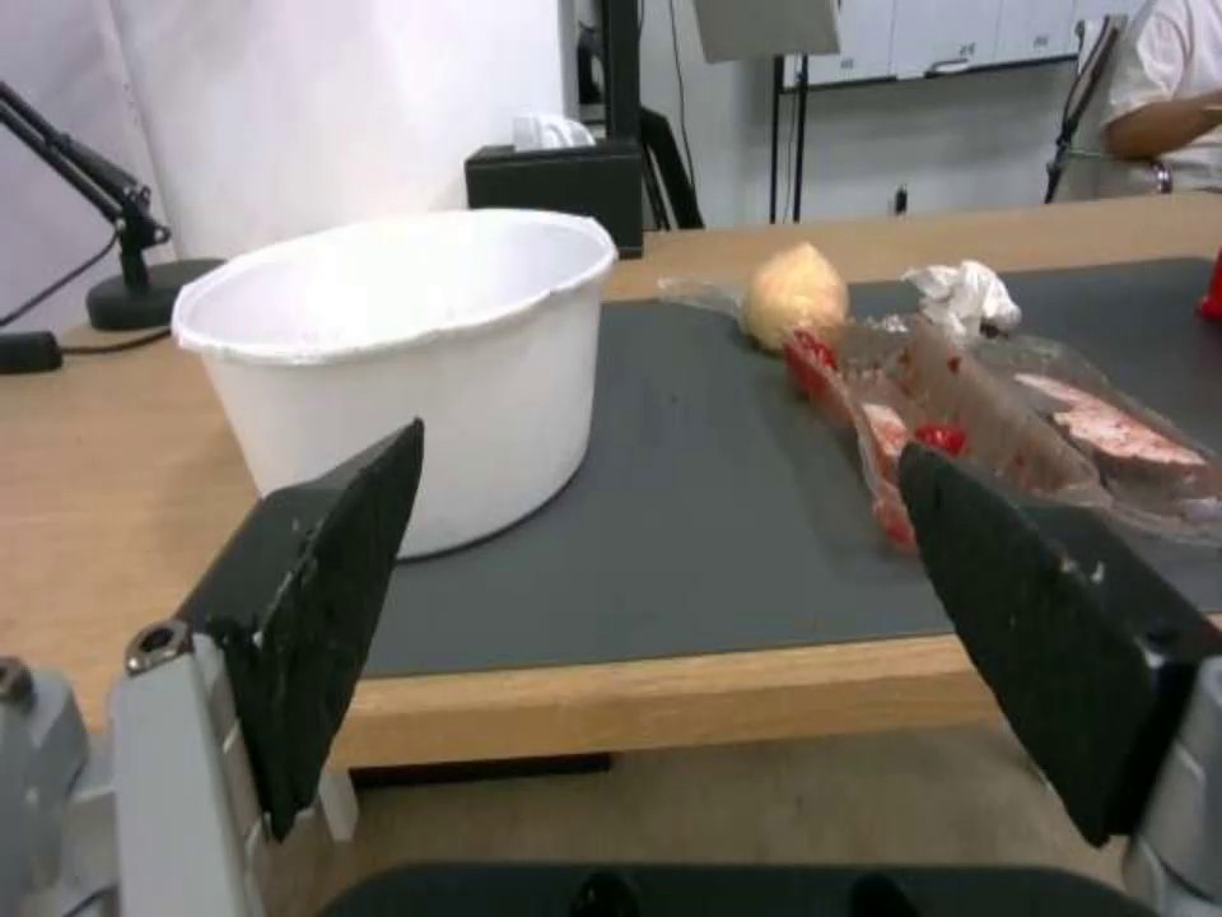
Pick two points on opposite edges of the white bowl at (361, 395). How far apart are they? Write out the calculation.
True size ≈ 17.5 cm
Opposite edges: (233, 428), (596, 337)
Size in the image = √((596 - 233)² + (428 - 337)²) = 374 px
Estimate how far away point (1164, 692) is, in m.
0.07
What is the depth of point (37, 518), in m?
0.36
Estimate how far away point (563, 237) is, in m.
0.39
